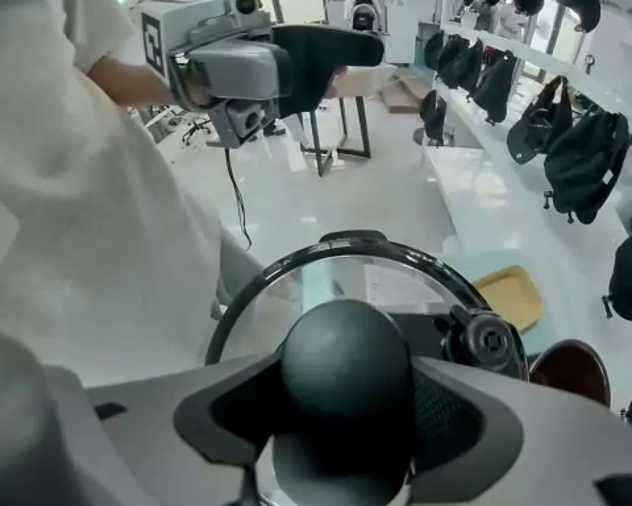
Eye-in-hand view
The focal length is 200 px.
(1) Pixel (x=212, y=168) or the lid knob near (x=344, y=359): which one is farther away from the camera?
Solution: pixel (x=212, y=168)
(2) Please identify which of pixel (x=237, y=156) and pixel (x=184, y=146) is nearest the camera.
Solution: pixel (x=237, y=156)
(3) So how far is pixel (x=402, y=179) from pixel (x=407, y=357)?
Solution: 1.55m
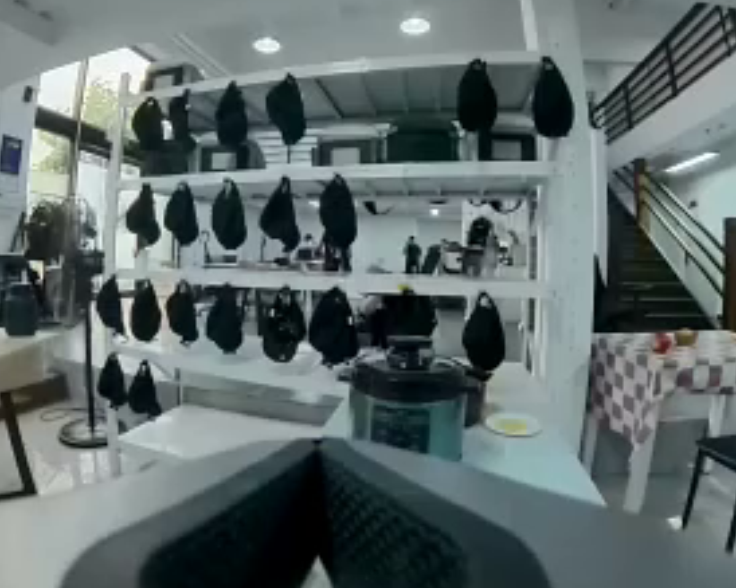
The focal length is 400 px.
(4) Pixel (x=181, y=350) or the cooker near (x=409, y=398): which one is farther away from the camera?
Solution: pixel (x=181, y=350)
(5) Please identify which of pixel (x=482, y=119) and pixel (x=159, y=296) is nearest the camera.
Solution: pixel (x=482, y=119)
(6) So how far is pixel (x=538, y=481) from the cooker near (x=409, y=398)?
Solution: 0.34m
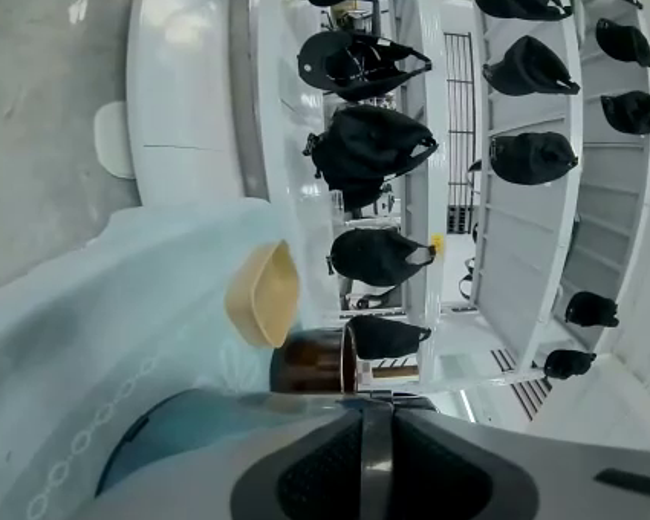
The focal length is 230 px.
(7) The side handle near (x=370, y=476) or pixel (x=213, y=228): which one is farther away from the camera?
Solution: pixel (x=213, y=228)
(8) Please identify which of pixel (x=557, y=386) and pixel (x=326, y=297) is nearest the camera.
Solution: pixel (x=326, y=297)
(9) So how far is pixel (x=245, y=285) from the side handle near (x=370, y=476)?
Solution: 0.25m
